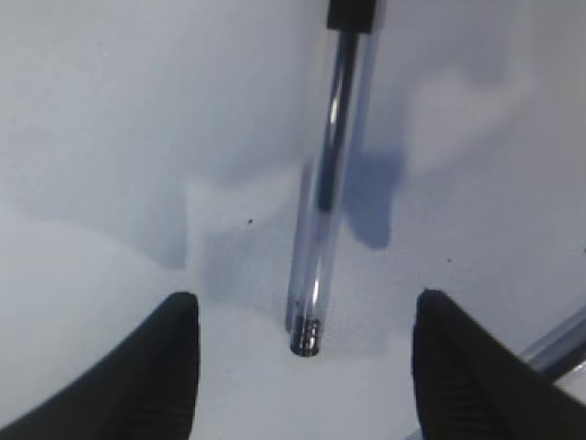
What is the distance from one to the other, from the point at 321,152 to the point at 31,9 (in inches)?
2.86

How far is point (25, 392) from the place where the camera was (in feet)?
0.501

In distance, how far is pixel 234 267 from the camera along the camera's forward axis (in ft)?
0.480

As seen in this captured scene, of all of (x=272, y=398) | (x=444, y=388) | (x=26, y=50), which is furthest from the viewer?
(x=272, y=398)

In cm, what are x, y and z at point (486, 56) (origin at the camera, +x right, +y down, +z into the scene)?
(4.7, -4.0, 13.4)

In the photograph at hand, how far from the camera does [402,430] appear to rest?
6.64 inches

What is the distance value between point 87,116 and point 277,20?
0.049m

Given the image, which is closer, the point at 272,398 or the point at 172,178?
the point at 172,178

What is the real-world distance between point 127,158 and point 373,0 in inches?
2.68

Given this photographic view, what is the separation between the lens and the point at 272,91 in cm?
13.2

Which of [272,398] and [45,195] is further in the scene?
[272,398]

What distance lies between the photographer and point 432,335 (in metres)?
0.107

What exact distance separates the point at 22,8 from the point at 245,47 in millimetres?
49

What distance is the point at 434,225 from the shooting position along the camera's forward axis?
0.147 meters

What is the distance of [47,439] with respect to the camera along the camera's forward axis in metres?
0.069

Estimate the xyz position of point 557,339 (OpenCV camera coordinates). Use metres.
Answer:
(0.076, 0.034, 0.163)

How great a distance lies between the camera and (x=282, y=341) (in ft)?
0.509

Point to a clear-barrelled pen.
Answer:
(323, 192)
